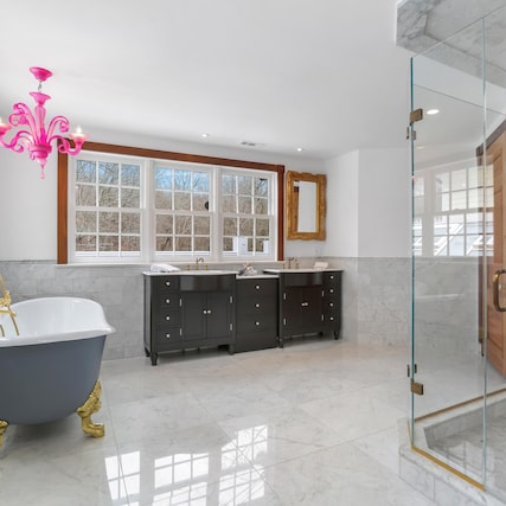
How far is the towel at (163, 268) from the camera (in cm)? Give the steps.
Endpoints: (150, 269), (180, 269)
Actual size ≈ 33.7 cm
Apparent size = 180 − 150 = 30 px
Focal length ≈ 390 px
Depth = focal length × actual size ÷ apparent size = 390 × 33.7 ÷ 30 = 438.1 cm
